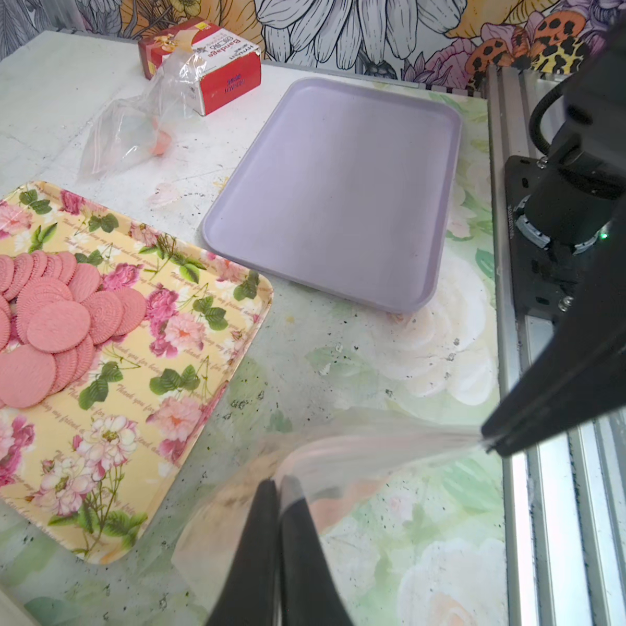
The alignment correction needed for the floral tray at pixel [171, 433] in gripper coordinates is 7.8 cm left and 10.3 cm down.
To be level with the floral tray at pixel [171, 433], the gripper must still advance 12.1 cm.
